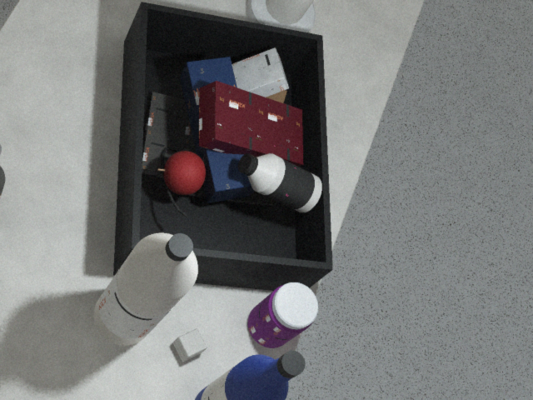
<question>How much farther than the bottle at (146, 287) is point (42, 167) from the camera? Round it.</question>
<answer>roughly 27 centimetres</answer>
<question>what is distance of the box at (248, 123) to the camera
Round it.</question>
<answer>roughly 149 centimetres</answer>
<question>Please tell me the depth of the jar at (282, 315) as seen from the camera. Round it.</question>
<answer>roughly 142 centimetres</answer>
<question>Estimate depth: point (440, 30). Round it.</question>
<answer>roughly 278 centimetres</answer>
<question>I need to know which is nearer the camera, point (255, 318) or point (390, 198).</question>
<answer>point (255, 318)</answer>
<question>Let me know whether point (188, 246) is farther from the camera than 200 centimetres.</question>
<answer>nope</answer>
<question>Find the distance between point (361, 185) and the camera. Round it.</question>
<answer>roughly 250 centimetres</answer>
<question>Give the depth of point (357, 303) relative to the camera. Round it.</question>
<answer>roughly 237 centimetres</answer>
